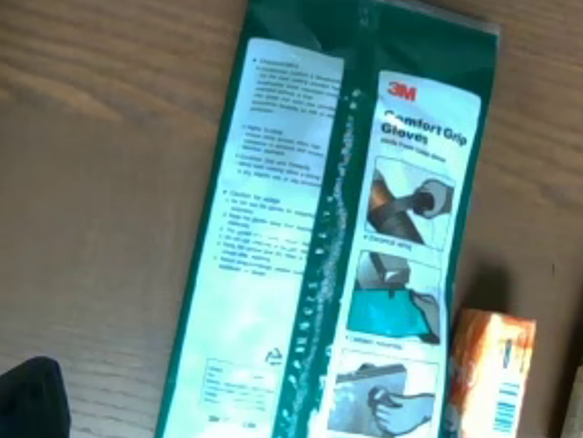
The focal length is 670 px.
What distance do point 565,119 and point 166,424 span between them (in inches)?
10.96

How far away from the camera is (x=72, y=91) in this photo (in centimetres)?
37.1

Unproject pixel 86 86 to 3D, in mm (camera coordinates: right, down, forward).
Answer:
(-112, -74, 371)

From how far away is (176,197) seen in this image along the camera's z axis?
14.56 inches

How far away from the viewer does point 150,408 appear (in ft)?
1.185

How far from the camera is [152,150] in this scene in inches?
14.61

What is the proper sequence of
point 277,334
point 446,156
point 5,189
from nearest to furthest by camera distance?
point 277,334
point 446,156
point 5,189

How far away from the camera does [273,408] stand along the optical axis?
0.318 meters

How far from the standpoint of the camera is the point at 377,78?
1.100ft

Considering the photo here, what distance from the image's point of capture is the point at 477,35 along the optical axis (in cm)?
35.3

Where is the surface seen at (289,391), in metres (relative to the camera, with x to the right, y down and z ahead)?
(0.000, 0.080, 0.319)

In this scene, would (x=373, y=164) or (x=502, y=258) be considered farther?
(x=502, y=258)

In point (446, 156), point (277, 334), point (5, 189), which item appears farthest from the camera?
point (5, 189)

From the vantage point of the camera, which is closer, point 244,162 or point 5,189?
point 244,162

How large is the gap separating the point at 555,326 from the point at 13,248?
30.1 cm

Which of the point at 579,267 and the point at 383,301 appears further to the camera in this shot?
the point at 579,267

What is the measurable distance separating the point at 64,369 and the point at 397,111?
0.714ft

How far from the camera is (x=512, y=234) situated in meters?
0.379

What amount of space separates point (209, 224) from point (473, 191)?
155mm

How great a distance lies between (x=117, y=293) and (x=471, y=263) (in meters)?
0.195

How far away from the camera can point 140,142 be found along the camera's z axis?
0.371 m

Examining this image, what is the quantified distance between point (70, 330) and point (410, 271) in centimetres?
17.9

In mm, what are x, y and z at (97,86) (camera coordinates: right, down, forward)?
(-107, -74, 372)
